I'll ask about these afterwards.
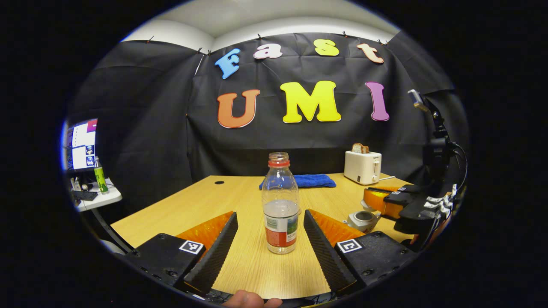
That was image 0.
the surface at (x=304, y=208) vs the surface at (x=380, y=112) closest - The surface at (x=304, y=208)
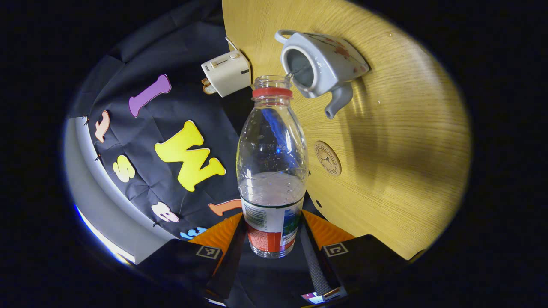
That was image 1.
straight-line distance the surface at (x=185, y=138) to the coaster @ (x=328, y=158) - 62.0cm
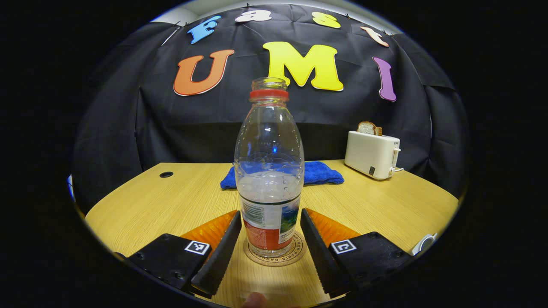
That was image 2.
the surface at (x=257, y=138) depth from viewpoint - 8.7cm
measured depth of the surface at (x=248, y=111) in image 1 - 57.7cm
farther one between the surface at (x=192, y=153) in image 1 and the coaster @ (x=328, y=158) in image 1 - The surface at (x=192, y=153) in image 1
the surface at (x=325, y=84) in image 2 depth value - 43.6cm
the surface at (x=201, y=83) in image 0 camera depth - 76.3cm
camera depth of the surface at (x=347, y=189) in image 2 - 29.6cm
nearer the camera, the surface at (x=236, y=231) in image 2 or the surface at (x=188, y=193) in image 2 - The surface at (x=236, y=231) in image 2
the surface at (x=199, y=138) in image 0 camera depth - 77.8cm
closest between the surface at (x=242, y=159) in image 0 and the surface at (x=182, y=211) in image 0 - The surface at (x=182, y=211) in image 0
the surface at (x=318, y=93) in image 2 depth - 44.7cm
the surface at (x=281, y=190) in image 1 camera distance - 9.1cm
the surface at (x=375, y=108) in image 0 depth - 57.8cm
